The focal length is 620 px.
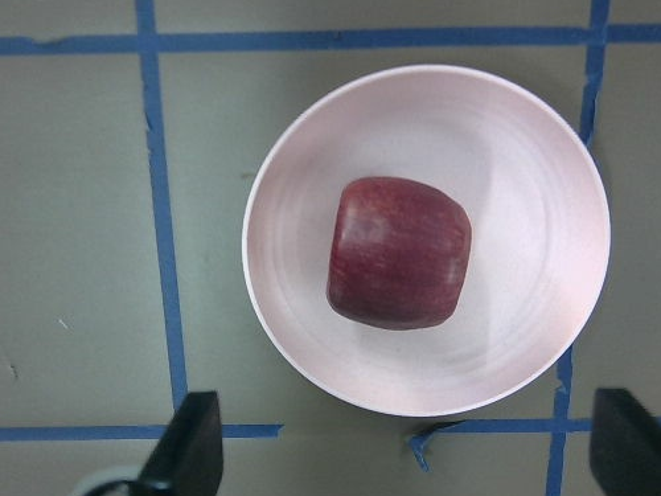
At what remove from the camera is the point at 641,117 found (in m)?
0.329

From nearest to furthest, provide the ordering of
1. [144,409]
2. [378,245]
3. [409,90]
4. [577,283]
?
1. [378,245]
2. [409,90]
3. [577,283]
4. [144,409]

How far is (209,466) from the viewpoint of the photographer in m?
0.136

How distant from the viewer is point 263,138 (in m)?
0.342

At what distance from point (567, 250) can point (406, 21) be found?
5.95 inches

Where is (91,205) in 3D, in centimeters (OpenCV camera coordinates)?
(-13.4, -2.4, 35.6)

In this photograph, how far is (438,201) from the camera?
28.9 centimetres

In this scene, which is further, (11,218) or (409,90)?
(11,218)

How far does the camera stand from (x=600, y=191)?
0.313 metres

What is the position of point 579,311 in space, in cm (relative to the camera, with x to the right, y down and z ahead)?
(13.7, 3.5, 33.4)

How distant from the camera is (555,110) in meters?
0.331

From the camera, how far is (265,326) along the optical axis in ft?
1.111

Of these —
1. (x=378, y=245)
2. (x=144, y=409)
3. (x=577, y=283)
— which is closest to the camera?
(x=378, y=245)

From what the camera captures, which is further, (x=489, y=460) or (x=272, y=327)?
(x=489, y=460)

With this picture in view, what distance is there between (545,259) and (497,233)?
3.1 centimetres

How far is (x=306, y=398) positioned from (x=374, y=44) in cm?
21.3

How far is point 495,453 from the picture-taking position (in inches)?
15.36

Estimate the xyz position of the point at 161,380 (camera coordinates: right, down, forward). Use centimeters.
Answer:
(-10.3, 8.1, 38.5)

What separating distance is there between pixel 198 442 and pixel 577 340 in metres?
0.298

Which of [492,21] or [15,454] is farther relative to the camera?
[15,454]

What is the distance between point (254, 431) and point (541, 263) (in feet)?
0.670

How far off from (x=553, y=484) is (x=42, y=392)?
33.0 centimetres

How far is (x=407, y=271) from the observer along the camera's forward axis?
10.82 inches
